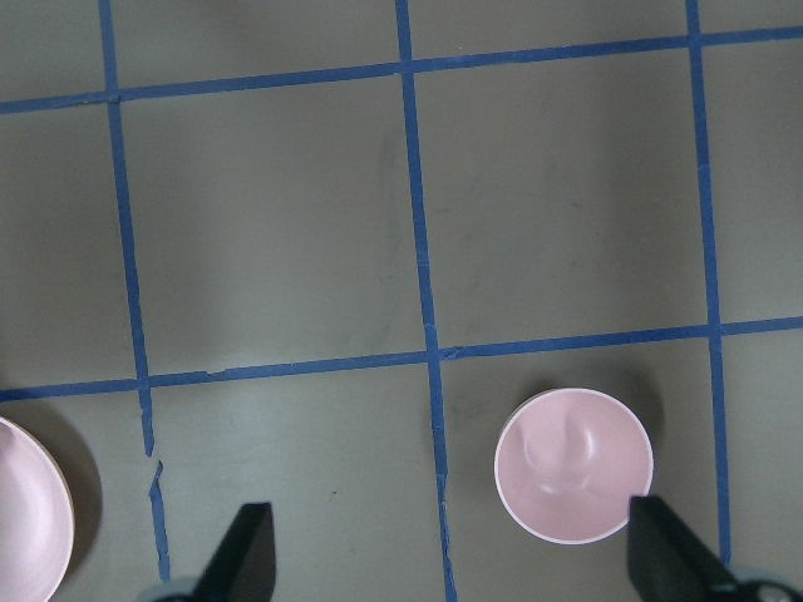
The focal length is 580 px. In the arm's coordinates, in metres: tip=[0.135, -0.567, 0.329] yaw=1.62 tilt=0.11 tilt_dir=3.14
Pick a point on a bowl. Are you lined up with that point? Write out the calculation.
Bowl: at (572, 458)
Spot straight below the gripper: (420, 374)
Offset right in the picture: about 0.126 m
Offset up in the picture: about -0.073 m
Picture right, in the arm's axes = (cos(yaw), sin(yaw)) = (cos(1.62), sin(1.62)) = (-0.049, 0.999)
Picture up, in the arm's axes = (-sin(yaw), cos(yaw)) = (-0.999, -0.049)
Move = offset right * picture right + offset up * picture up = 0.126 * (-0.049, 0.999) + (-0.073) * (-0.999, -0.049) = (0.067, 0.129) m
New position = tip + move = (0.135, -0.567) + (0.067, 0.129) = (0.202, -0.438) m
Length of the move = sqrt(0.067^2 + 0.129^2) = 0.145 m
Lined up (within 0.02 m)? 0.145 >= 0.02, so no
